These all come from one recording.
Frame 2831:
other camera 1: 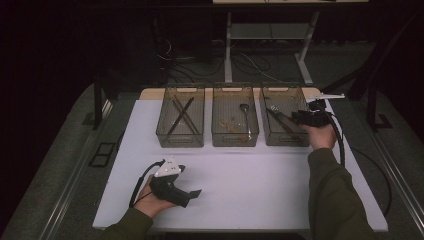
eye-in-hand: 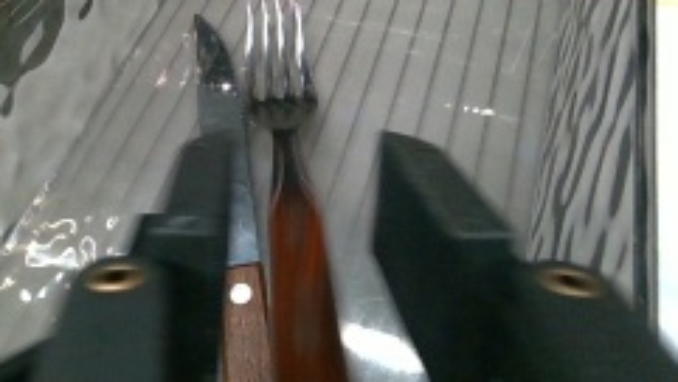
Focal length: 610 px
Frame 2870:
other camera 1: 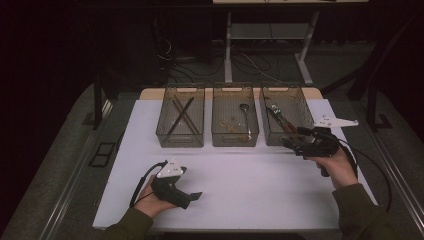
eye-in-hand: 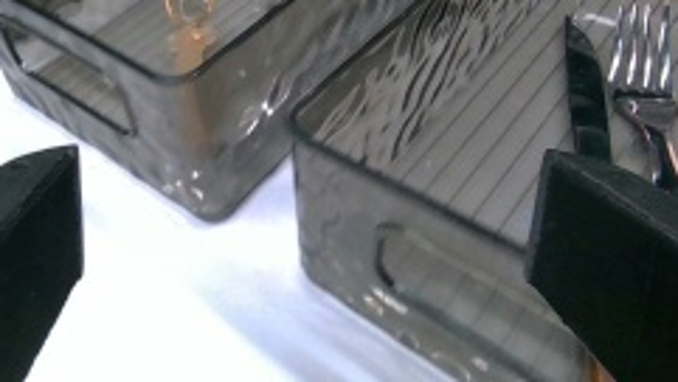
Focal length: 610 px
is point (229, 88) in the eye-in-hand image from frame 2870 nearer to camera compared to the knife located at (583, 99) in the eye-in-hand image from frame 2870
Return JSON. {"estimate": true}
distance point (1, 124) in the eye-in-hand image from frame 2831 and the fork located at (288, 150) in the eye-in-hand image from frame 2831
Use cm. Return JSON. {"estimate_cm": 10.1}
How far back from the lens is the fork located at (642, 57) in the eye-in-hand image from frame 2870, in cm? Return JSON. {"estimate_cm": 30.1}
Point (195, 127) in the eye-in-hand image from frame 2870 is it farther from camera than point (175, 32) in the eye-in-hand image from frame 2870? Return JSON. {"estimate": false}
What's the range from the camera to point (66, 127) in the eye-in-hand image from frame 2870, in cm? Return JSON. {"estimate_cm": 27.2}
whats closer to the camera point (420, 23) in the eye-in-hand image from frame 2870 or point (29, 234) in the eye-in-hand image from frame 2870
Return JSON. {"estimate": "point (29, 234) in the eye-in-hand image from frame 2870"}
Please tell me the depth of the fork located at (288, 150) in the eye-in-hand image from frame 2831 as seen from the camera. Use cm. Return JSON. {"estimate_cm": 20.1}
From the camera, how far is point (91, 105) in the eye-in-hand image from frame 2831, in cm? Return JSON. {"estimate_cm": 20.8}
